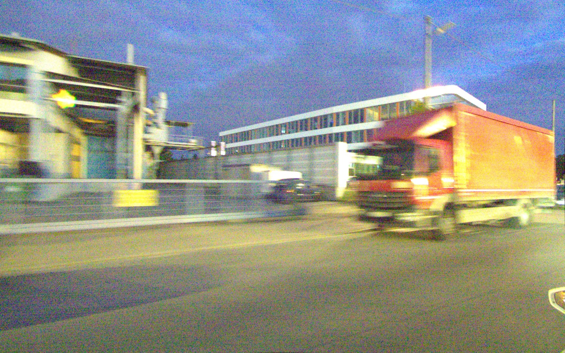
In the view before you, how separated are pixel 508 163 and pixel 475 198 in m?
2.42

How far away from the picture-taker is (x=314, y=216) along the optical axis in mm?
11946

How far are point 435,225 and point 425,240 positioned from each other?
49 centimetres

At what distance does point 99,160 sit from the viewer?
28.7 metres

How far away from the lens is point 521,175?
10070 millimetres

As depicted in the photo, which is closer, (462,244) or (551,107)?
(462,244)

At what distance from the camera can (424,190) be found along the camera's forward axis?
7.25 metres

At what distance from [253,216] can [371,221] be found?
412cm

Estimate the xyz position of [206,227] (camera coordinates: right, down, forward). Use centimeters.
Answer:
(-239, 144, 885)

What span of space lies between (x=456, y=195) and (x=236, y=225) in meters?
6.47

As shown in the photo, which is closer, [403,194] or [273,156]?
[403,194]

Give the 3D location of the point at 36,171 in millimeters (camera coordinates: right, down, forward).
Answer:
(-14185, -422, 16526)

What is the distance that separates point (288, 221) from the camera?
10240mm

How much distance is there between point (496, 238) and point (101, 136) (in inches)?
1270

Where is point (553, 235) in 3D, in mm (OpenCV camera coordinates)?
(7792, 1591, 8400)

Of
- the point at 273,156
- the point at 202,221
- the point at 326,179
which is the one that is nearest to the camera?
the point at 202,221

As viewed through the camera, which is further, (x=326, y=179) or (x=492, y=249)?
(x=326, y=179)

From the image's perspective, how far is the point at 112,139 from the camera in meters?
29.3

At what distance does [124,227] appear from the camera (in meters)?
8.60

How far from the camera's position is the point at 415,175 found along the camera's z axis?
7.19 metres

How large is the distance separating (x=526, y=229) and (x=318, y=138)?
53.0 meters

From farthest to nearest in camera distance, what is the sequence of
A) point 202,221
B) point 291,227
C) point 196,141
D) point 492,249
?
1. point 196,141
2. point 202,221
3. point 291,227
4. point 492,249

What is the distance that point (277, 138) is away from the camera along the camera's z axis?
234ft
